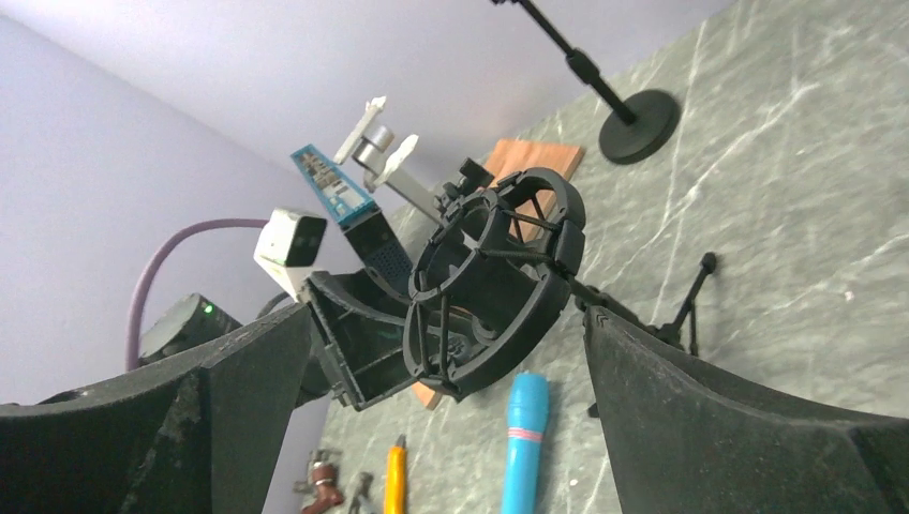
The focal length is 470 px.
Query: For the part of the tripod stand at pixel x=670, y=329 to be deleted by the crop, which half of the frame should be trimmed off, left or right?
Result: Right.
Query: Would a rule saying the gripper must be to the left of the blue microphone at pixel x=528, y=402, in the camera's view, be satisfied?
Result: Yes.
